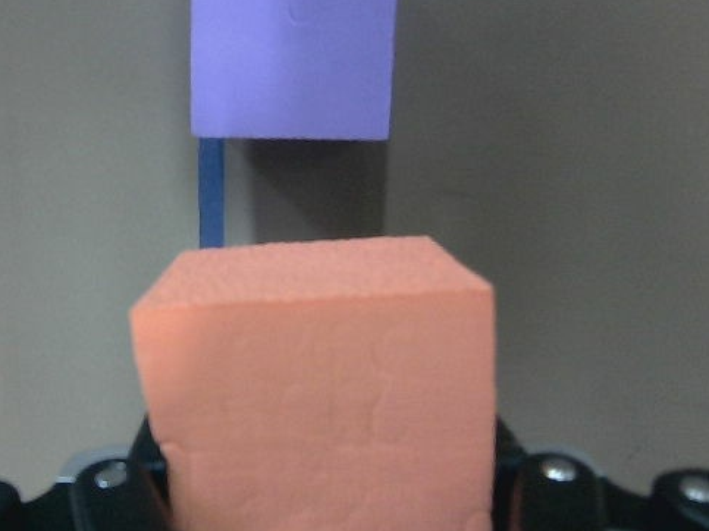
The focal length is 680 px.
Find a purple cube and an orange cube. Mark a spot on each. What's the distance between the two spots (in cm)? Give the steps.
Purple cube: pixel (295, 30), depth ≈ 20.4 cm
Orange cube: pixel (322, 401), depth ≈ 11.6 cm
Gap in the image plane ≈ 9.1 cm
Depth gap = 20.4 - 11.6 = 8.8 cm
Straight-line distance = √(gap in the image plane² + depth gap²) = √(9.1² + 8.8²) = 12.7 cm
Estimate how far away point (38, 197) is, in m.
0.266
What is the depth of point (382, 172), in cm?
25.9
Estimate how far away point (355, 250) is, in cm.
14.5
